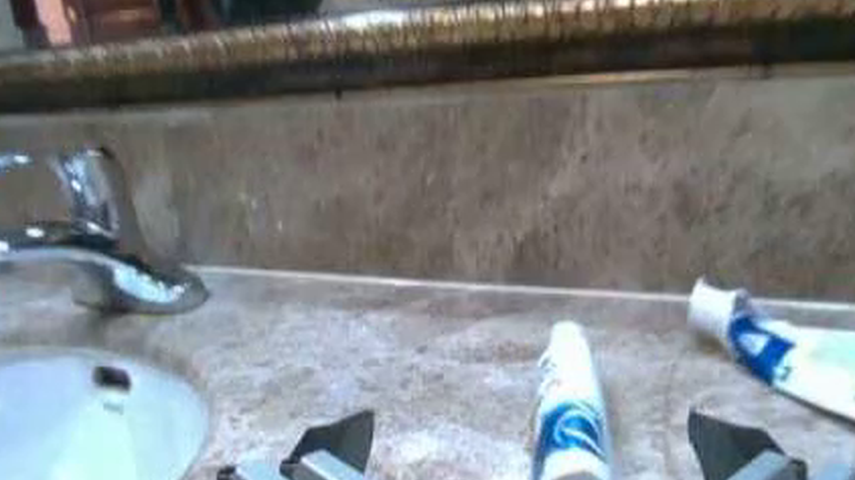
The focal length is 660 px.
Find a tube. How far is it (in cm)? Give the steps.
Location: (566, 406)
Opposite edges: (535, 411), (606, 411)
Span in pixels = 606 - 535 = 71 px
Real span ≈ 3.6 cm
Depth = focal length · real span / span in pixels = 660 · 3.6 / 71 = 33.5 cm
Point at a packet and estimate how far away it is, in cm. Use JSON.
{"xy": [839, 363], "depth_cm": 38.4}
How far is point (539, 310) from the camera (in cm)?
51.7
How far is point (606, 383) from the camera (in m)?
0.42
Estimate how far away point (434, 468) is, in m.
0.37
